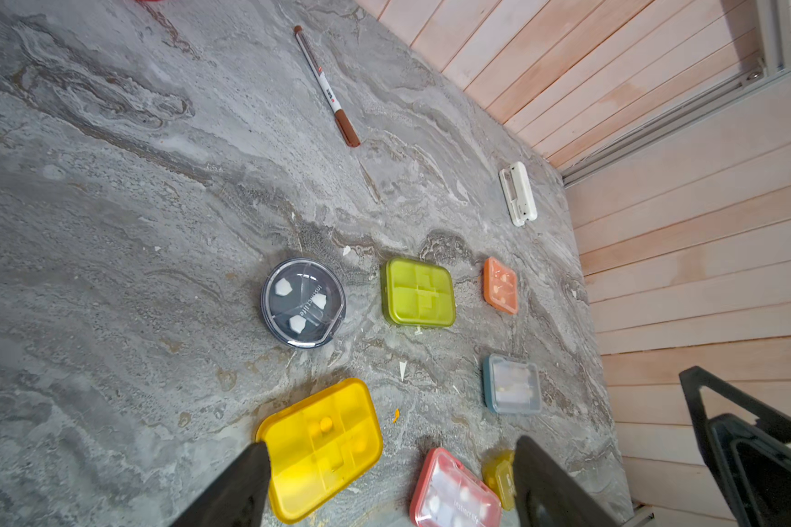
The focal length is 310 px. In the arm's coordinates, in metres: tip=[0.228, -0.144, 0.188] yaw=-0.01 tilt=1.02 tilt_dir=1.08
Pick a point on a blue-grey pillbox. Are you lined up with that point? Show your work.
Blue-grey pillbox: at (511, 384)
Going straight down, the gripper lands at: (246, 428)
Error right in the picture: about 0.309 m
Error up in the picture: about 0.041 m
Picture right, in the arm's axes = (cos(yaw), sin(yaw)) = (cos(-0.01), sin(-0.01)) = (1.000, -0.010)
Picture up, in the arm's axes = (-sin(yaw), cos(yaw)) = (0.010, 1.000)
Move = error right * picture right + error up * picture up = 0.309 * (1.000, -0.010) + 0.041 * (0.010, 1.000) = (0.309, 0.038) m
Goal = tip + move = (0.228, -0.144) + (0.309, 0.038) = (0.537, -0.106) m
Length of the move = sqrt(0.309^2 + 0.038^2) = 0.311 m
Lined up (within 0.02 m)? 0.311 >= 0.02, so no
